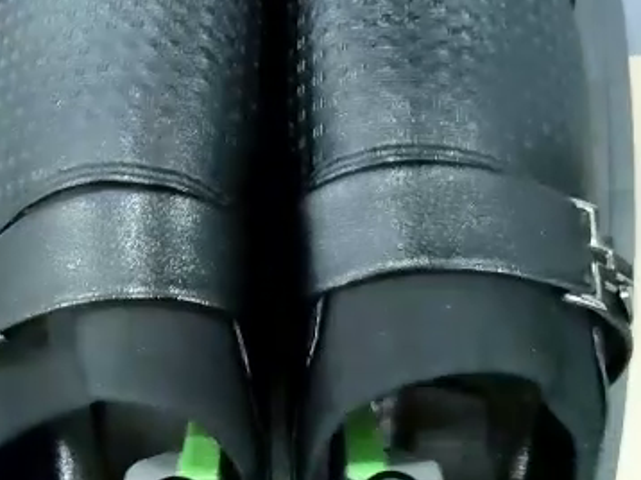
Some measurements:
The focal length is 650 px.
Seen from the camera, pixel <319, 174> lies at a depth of 13 centimeters.
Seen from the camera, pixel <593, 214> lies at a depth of 13 centimeters.
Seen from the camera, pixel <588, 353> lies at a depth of 12 centimeters.
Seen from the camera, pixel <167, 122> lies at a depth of 13 centimeters.
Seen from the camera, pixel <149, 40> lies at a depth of 13 centimeters.
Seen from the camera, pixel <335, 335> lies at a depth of 12 centimeters.
